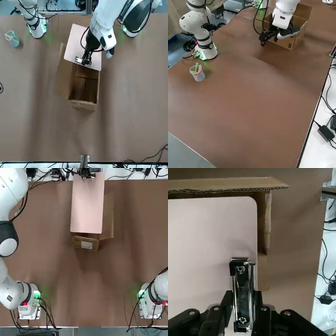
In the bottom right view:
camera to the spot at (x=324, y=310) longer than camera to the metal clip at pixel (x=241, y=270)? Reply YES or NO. YES
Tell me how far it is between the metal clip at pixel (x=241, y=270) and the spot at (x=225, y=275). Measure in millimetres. 29mm
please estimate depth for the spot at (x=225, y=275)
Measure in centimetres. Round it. 17cm
